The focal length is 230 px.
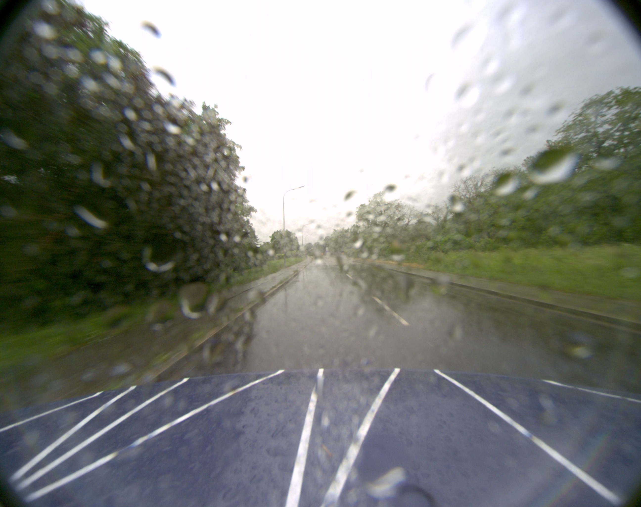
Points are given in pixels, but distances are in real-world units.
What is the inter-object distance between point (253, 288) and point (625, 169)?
2799cm

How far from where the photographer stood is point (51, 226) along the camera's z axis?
3720mm

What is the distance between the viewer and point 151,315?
5.47 metres

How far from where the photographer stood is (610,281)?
20.8ft

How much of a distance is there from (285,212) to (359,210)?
55.3 meters

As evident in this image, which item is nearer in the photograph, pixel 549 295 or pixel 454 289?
pixel 549 295

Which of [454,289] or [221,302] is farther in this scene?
[454,289]

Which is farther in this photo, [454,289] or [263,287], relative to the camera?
[263,287]

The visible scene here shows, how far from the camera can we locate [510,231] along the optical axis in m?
48.0

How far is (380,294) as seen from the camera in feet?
29.3

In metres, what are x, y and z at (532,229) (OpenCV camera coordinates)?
(42.50, -5.40, 45.40)

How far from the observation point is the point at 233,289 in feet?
32.7

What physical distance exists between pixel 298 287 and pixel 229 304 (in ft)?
13.8

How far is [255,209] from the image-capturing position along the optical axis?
20.3 metres

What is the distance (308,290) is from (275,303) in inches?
98.7

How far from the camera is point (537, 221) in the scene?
4478cm

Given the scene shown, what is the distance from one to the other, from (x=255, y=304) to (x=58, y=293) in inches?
164

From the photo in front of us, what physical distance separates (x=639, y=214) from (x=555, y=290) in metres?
46.0

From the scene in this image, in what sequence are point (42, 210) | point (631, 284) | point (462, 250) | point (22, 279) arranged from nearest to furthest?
point (22, 279)
point (42, 210)
point (631, 284)
point (462, 250)

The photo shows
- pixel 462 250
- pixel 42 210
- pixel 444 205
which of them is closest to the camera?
pixel 42 210

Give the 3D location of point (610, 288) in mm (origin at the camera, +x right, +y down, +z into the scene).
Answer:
(8072, 897, 6298)

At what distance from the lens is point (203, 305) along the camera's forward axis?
7.11 meters

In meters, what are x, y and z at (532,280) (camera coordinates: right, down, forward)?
(7.86, 0.91, 8.40)
